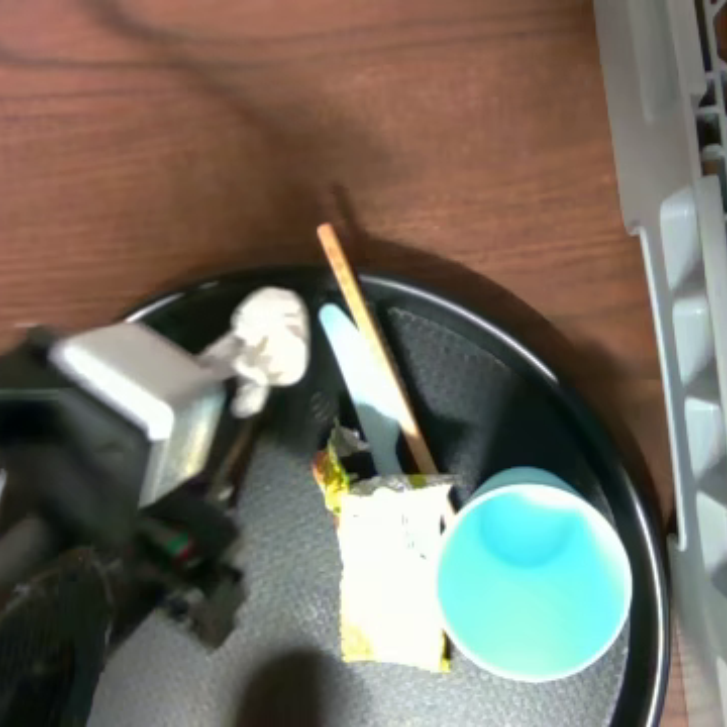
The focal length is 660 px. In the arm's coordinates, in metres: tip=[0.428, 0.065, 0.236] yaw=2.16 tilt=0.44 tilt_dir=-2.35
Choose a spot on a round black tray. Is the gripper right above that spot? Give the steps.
Round black tray: at (501, 417)
Spot straight below the gripper: (487, 430)
Offset right in the image ≈ 0.007 m
Offset up in the image ≈ 0.007 m
Image right, in the arm's axes = (cos(yaw), sin(yaw)) = (cos(2.16), sin(2.16)) = (-0.556, 0.831)
Image up, in the arm's axes = (-sin(yaw), cos(yaw)) = (-0.831, -0.556)
Move = offset right · image right + offset up · image up = 0.007 · (-0.556, 0.831) + 0.007 · (-0.831, -0.556) = (-0.010, 0.002) m
Target = tip + move = (0.428, 0.065) + (-0.010, 0.002) = (0.418, 0.067) m
Length of the move = √((-0.010)² + 0.002²) = 0.010 m
Lined up (within 0.02 m)? 0.010 < 0.02, so yes
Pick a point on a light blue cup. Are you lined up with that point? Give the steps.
Light blue cup: at (534, 566)
Spot straight below the gripper: (487, 430)
Offset right in the image ≈ 0.024 m
Offset up in the image ≈ -0.064 m
Image right, in the arm's axes = (cos(yaw), sin(yaw)) = (cos(2.16), sin(2.16)) = (-0.556, 0.831)
Image up, in the arm's axes = (-sin(yaw), cos(yaw)) = (-0.831, -0.556)
Move = offset right · image right + offset up · image up = 0.024 · (-0.556, 0.831) + (-0.064) · (-0.831, -0.556) = (0.040, 0.056) m
Target = tip + move = (0.428, 0.065) + (0.040, 0.056) = (0.468, 0.121) m
Length of the move = √(0.040² + 0.056²) = 0.069 m
Lined up (within 0.02 m)? 0.069 ≥ 0.02, so no
